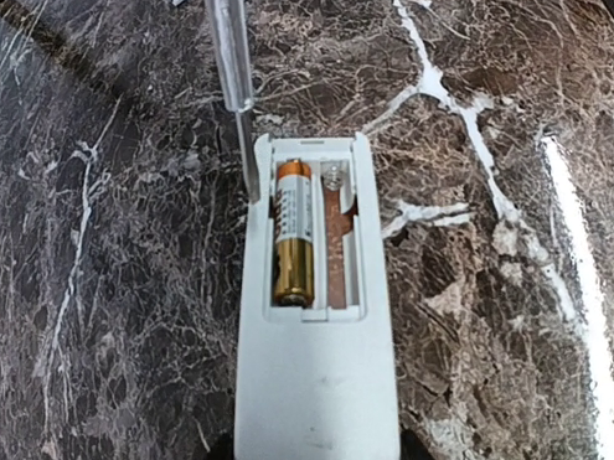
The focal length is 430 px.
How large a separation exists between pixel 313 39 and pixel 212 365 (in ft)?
0.59

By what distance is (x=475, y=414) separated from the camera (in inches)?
5.69

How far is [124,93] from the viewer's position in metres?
0.27

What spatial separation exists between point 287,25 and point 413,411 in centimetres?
21.7

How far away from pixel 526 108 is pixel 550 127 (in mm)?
14

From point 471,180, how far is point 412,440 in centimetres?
12.0

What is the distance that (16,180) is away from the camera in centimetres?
29.3

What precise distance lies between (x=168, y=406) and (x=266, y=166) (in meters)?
0.14

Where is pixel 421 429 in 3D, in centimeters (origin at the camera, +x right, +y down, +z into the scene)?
(4.4, 7.8, 15.0)

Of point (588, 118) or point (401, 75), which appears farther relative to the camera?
point (401, 75)

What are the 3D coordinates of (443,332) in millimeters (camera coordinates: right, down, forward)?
(54, 41, 159)

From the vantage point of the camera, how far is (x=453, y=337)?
6.16 inches

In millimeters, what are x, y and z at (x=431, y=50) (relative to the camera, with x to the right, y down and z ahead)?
(63, -91, 197)

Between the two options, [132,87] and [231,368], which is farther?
[132,87]

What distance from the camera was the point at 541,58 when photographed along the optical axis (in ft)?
0.58

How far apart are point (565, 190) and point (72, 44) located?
1.311 feet

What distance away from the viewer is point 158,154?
9.39 inches

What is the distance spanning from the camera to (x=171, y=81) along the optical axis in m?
0.26

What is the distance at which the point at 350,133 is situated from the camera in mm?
198

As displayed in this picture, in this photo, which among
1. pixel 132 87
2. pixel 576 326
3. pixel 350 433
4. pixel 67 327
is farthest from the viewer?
pixel 132 87

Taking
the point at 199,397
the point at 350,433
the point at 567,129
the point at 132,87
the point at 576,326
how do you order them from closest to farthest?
the point at 350,433 → the point at 576,326 → the point at 567,129 → the point at 199,397 → the point at 132,87

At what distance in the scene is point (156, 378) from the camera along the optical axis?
19.5cm

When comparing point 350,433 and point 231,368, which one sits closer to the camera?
point 350,433
